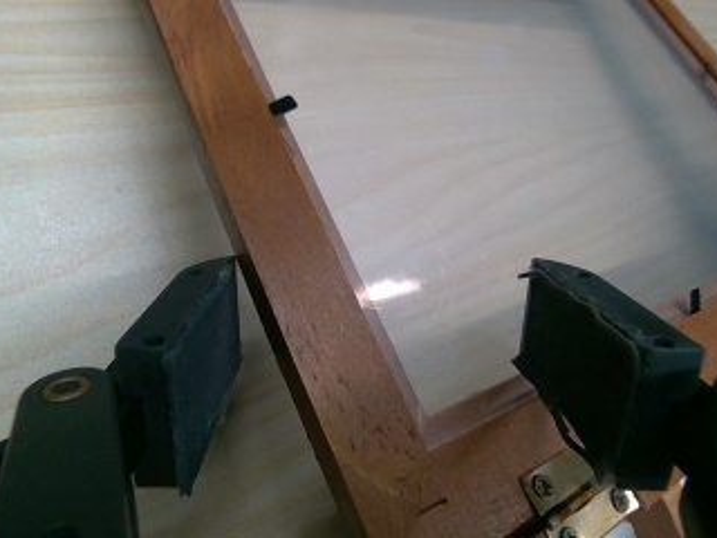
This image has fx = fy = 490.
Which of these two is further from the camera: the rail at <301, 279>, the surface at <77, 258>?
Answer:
The surface at <77, 258>.
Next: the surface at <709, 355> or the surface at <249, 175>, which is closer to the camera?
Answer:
The surface at <249, 175>.
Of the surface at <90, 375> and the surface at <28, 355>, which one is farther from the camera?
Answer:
The surface at <28, 355>.
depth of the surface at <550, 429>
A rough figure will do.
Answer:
3 in.
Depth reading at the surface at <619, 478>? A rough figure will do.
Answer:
3 in.
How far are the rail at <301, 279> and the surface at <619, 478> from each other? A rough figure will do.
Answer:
2 in.
